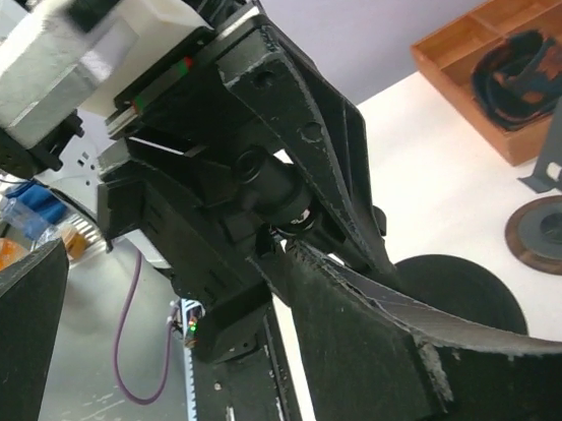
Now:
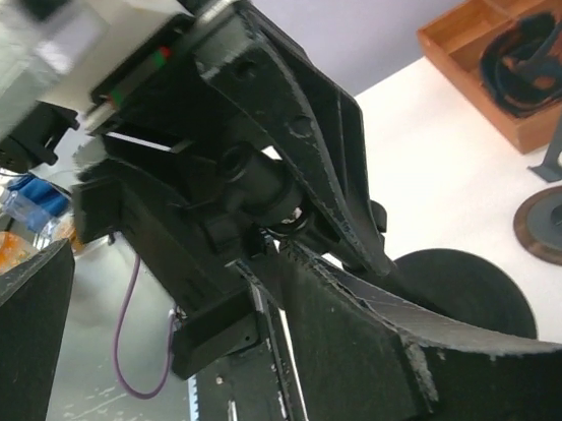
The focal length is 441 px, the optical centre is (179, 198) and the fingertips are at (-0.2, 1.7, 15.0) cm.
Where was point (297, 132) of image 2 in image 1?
[308, 138]
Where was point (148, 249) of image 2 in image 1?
[168, 246]
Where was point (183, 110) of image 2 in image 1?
[198, 116]
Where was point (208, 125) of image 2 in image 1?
[221, 132]
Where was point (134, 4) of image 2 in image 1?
[162, 18]
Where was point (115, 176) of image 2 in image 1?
[137, 176]
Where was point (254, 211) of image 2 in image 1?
[266, 211]
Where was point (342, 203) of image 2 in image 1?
[349, 205]
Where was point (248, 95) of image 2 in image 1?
[265, 102]
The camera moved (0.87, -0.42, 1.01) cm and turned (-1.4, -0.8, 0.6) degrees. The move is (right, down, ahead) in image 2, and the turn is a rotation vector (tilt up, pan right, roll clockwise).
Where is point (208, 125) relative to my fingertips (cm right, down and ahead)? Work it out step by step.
In image 1: (221, 132)
Lens distortion: small
Without the rotation = (221, 132) rotated by (1.4, 0.8, -0.6) degrees = (227, 120)
Shift in x = 227 − 208 = 19 px
Pixels from centre = 227 − 179 = 48 px
Depth = (focal length × move right − pixels from centre × move ahead) ÷ shift = (441 × 0.87 − 48 × 1.01) ÷ 19 = (383.67 − 48.48) ÷ 19 = 335.19 ÷ 19 = 17.6 cm
Right of the camera = (x − centre x) × depth ÷ focal length = (208 − 179) × 17.6 ÷ 441 = 1.2 cm
Down from the camera = (y − centre y) × depth ÷ focal length = (125 − 198) × 17.6 ÷ 441 = -2.9 cm
From the fingertips = (right, down, depth) − fingertips = (1.2, -2.9, 17.6) − (-0.2, 1.7, 15.0) = (1.4, -4.6, 2.6) cm
Between the fingers? no
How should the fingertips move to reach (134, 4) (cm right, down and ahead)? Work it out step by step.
In image 1: (162, 18)
Lens distortion: small
Without the rotation = (162, 18) rotated by (1.4, 0.8, -0.6) degrees = (166, 6)
Shift in x = 166 − 134 = 32 px
Pixels from centre = 166 − 179 = -13 px
Depth = (focal length × move right − pixels from centre × move ahead) ÷ shift = (441 × 0.87 − (-13) × 1.01) ÷ 32 = (383.67 − (-13.13)) ÷ 32 = 396.8 ÷ 32 = 12.4 cm
Right of the camera = (x − centre x) × depth ÷ focal length = (134 − 179) × 12.4 ÷ 441 = -1.3 cm
Down from the camera = (y − centre y) × depth ÷ focal length = (4 − 198) × 12.4 ÷ 441 = -5.5 cm
From the fingertips = (right, down, depth) − fingertips = (-1.3, -5.5, 12.4) − (-0.2, 1.7, 15.0) = (-1.1, -7.2, -2.6) cm
Between the fingers? no
